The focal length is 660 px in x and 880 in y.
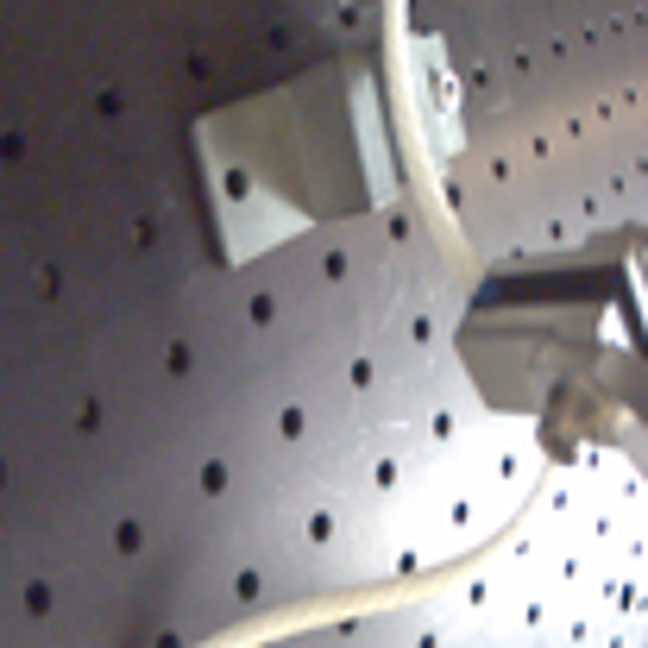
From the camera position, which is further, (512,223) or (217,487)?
(512,223)

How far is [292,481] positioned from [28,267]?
8.0 cm

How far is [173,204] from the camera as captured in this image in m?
0.156

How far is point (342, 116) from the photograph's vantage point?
6.02 inches

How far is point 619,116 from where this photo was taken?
0.263m

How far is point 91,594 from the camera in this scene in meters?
0.145

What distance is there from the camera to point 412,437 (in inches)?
7.81

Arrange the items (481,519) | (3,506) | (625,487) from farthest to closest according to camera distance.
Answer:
(625,487) > (481,519) > (3,506)

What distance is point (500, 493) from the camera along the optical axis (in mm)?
221

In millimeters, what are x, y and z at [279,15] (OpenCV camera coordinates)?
(-12, -63, 171)

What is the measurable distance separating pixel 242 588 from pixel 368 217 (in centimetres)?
8.6

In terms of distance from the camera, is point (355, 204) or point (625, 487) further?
point (625, 487)

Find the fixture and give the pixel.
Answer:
(298, 160)

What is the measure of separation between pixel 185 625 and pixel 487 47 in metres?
0.168

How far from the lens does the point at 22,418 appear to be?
0.447 feet

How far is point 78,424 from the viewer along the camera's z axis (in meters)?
0.154

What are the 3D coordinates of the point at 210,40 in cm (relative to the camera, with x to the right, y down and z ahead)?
(-2.9, -5.4, 16.0)

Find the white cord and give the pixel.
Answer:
(405, 122)

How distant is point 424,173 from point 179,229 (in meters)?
0.059
